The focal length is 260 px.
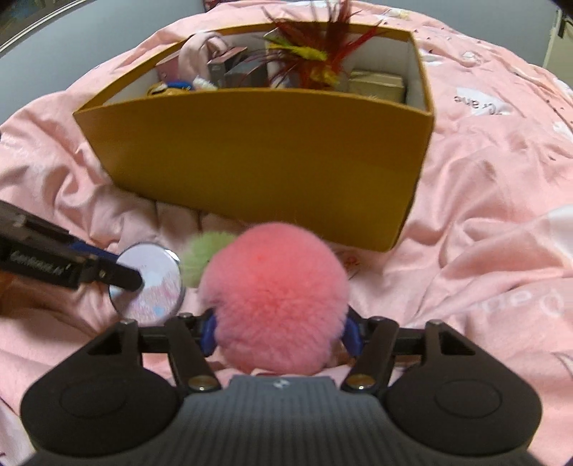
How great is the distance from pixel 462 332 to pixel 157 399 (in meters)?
0.135

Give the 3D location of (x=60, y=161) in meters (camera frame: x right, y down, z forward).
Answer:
(-0.257, -0.092, 0.220)

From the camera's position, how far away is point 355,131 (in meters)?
0.114

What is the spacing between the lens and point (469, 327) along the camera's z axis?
0.107 meters

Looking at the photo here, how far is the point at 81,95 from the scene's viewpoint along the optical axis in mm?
237

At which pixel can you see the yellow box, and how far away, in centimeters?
[258,157], 15.3 centimeters

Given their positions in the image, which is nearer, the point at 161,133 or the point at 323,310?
the point at 323,310

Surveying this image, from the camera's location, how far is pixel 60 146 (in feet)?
0.762

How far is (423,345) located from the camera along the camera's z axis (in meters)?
0.074

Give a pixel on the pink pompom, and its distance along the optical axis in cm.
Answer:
(276, 297), 9.5 cm

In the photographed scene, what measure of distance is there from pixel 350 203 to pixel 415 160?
53 mm

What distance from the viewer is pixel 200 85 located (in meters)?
0.210

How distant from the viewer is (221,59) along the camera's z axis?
251mm

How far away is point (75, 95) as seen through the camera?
231 mm

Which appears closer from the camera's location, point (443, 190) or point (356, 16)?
point (443, 190)

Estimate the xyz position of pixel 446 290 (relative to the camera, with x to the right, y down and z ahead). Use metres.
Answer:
(0.113, 0.034, 0.157)

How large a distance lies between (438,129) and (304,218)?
8.96 inches

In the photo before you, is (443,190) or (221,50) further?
(221,50)

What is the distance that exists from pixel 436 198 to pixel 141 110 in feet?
0.797
